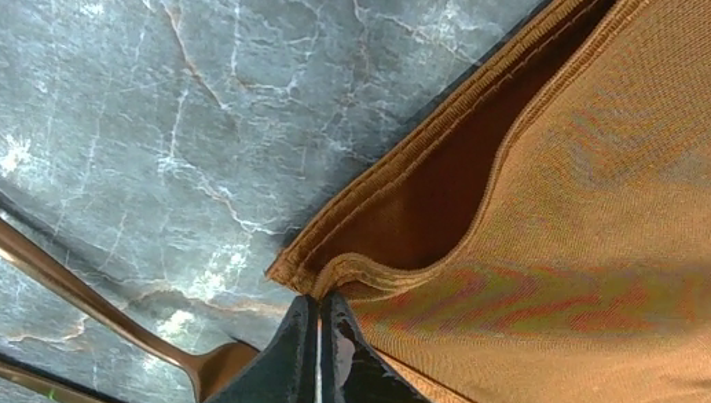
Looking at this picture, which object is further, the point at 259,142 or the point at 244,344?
the point at 244,344

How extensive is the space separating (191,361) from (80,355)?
0.119 ft

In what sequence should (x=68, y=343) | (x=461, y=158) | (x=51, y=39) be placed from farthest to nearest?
(x=68, y=343) > (x=461, y=158) > (x=51, y=39)

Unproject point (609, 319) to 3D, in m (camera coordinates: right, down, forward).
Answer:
(0.074, 0.035, 0.174)

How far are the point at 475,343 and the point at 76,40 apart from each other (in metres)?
0.132

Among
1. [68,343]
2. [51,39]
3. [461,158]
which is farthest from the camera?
[68,343]

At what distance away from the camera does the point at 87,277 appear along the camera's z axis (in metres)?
0.158

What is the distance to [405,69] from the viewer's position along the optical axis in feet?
0.412

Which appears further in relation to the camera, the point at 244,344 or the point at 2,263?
the point at 244,344

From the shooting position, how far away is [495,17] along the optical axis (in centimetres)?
12.0

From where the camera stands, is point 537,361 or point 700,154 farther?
point 537,361

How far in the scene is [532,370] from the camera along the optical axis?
0.186 m

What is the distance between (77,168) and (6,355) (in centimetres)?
8.1

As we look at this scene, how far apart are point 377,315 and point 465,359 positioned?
34 millimetres

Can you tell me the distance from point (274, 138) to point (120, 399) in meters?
0.115

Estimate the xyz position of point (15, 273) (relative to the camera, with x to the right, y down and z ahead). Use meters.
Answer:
(-0.092, 0.019, 0.156)

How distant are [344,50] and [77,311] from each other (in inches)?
4.26

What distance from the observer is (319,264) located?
0.154m

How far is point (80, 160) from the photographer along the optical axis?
13.5 cm

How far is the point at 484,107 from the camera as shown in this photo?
132 millimetres

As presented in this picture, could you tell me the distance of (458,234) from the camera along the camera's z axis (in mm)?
150

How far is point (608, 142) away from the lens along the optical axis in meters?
0.139

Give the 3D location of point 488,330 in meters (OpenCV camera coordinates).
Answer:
(0.039, 0.038, 0.173)
